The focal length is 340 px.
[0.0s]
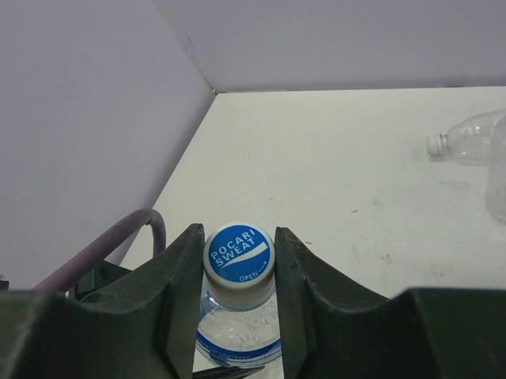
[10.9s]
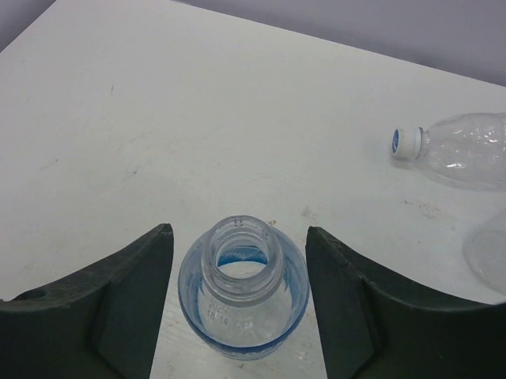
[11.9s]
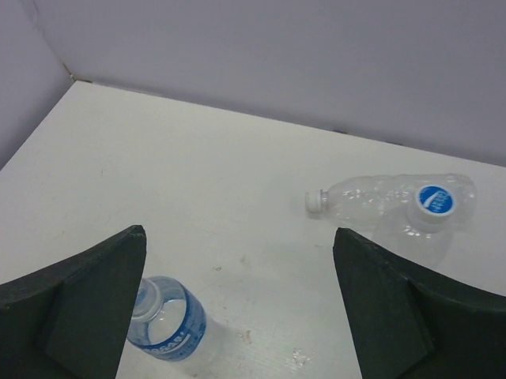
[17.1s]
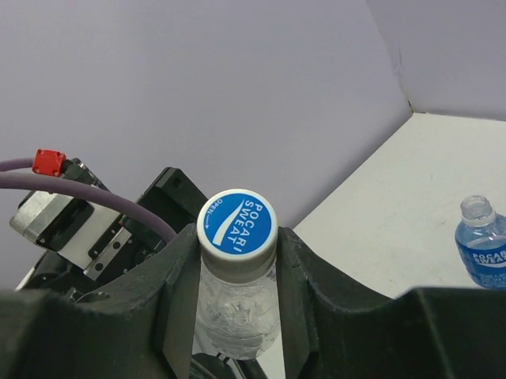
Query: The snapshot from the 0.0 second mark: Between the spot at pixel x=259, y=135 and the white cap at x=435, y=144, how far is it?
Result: Approximately 35.6 cm
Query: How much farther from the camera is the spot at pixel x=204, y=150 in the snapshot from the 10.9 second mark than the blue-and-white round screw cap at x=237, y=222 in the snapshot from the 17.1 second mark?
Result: 26.2 cm
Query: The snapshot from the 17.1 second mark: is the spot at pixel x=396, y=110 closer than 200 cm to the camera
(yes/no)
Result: Yes
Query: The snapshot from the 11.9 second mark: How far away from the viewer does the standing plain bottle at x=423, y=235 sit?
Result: Approximately 29.0 cm
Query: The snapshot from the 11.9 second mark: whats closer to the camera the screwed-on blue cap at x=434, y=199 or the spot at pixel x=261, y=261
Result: The screwed-on blue cap at x=434, y=199
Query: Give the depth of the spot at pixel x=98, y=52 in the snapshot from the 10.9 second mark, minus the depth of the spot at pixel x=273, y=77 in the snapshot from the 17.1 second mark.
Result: -26.4 cm
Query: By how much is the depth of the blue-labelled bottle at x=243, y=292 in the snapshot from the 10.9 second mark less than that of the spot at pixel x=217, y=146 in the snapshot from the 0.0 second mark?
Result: 66.4 cm
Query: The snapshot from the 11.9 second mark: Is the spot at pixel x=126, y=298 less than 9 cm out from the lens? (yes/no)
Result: No
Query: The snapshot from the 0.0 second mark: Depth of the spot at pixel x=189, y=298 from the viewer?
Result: Approximately 10.4 cm
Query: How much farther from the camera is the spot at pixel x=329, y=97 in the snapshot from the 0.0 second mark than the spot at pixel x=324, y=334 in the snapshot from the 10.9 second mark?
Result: 62.2 cm
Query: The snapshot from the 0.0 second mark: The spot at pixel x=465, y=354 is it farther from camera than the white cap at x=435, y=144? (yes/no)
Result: No
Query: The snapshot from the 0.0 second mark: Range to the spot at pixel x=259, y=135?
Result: Approximately 76.7 cm
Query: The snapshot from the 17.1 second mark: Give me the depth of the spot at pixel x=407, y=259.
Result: Approximately 61.0 cm
